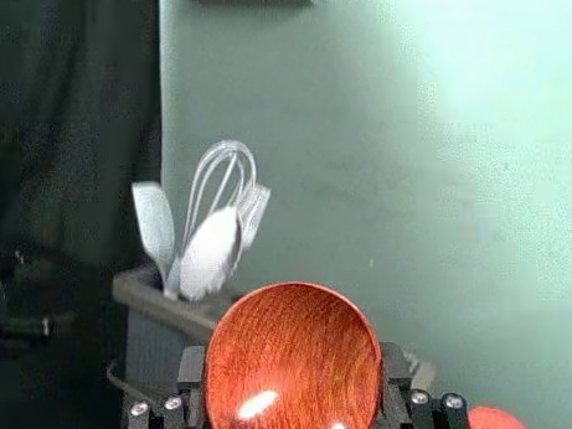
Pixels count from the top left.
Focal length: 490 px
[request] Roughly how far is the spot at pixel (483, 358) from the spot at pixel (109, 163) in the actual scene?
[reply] 760 mm.
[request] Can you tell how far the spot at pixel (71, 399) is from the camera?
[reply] 473 mm.
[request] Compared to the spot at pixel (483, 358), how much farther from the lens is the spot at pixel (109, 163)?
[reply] 138 mm.
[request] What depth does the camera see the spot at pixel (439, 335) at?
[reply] 842 mm.
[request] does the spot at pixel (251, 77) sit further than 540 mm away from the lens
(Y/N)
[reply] Y.
